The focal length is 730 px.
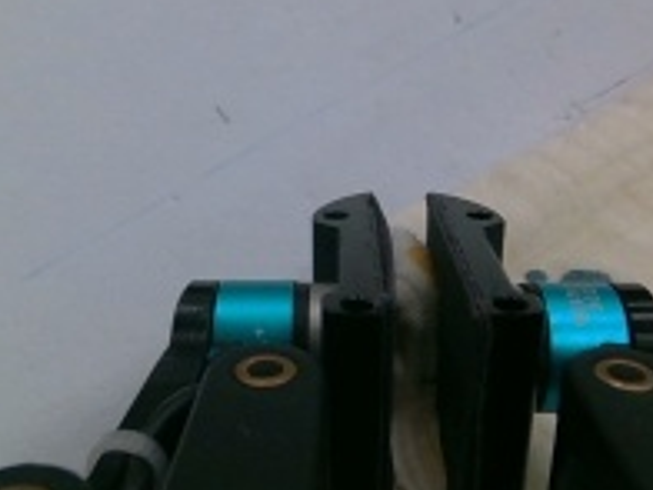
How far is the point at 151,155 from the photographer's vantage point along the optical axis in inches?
6.17

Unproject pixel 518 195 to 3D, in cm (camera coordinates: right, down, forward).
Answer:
(3.6, -0.9, 13.5)

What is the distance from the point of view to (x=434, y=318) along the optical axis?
9.5cm

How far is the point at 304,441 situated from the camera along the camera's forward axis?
0.199 ft

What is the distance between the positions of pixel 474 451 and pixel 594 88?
0.384 ft

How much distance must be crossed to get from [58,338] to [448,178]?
8.4 cm

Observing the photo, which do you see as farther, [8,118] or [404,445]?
[8,118]

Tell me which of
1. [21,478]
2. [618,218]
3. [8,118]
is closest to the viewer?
[21,478]

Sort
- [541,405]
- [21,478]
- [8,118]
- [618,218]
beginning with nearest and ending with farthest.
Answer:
[21,478] → [541,405] → [618,218] → [8,118]

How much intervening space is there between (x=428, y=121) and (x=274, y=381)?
0.350ft

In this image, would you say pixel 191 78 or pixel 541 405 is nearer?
pixel 541 405

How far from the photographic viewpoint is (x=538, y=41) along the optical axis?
17.7 centimetres

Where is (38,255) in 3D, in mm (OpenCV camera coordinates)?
(-57, 2, 143)

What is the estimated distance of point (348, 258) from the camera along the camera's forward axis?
8.8 centimetres

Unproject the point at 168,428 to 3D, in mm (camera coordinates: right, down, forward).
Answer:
(-15, 18, 71)

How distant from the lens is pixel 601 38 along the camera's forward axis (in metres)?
0.18

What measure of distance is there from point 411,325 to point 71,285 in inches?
2.94

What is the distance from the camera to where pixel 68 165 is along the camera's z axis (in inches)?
6.09

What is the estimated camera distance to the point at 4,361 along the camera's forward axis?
0.13 metres

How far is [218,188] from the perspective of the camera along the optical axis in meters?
0.15

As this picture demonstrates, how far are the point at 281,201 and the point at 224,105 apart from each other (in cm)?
3.0

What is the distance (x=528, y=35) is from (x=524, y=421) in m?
0.13
